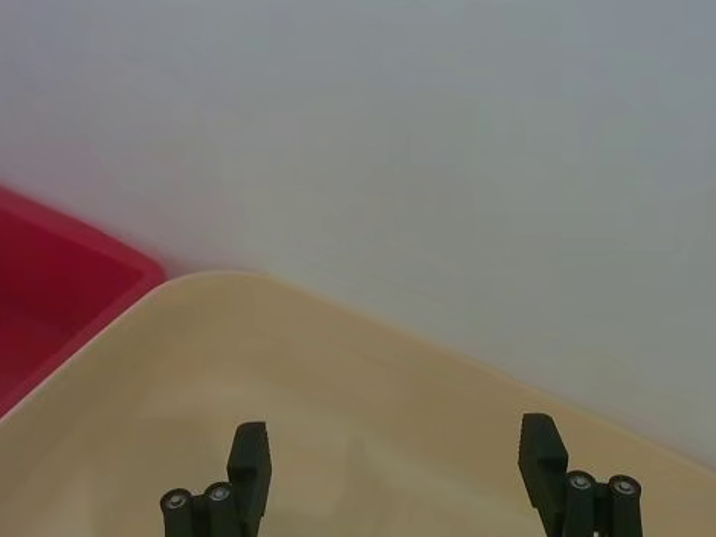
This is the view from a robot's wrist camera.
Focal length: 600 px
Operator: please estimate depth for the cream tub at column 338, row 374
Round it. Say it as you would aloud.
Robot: Thirty centimetres.
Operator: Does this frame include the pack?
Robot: No.
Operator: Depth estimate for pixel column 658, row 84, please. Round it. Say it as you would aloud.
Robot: Twenty-two centimetres.
